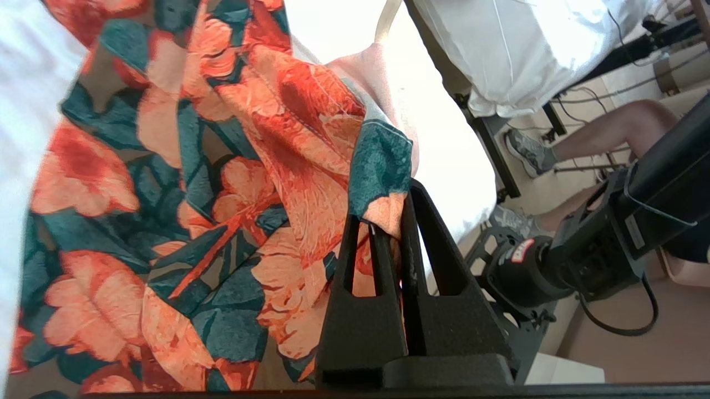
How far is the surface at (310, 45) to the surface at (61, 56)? 9.8 inches
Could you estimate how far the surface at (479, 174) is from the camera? 22.2 inches
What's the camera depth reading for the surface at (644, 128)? 47.3 inches
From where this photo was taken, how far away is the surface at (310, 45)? 17.4 inches
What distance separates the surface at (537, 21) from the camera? 33.7 inches
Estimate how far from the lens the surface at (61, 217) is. 10.5 inches
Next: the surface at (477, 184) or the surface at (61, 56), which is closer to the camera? the surface at (61, 56)
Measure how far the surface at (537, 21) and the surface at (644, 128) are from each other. 26.5 inches
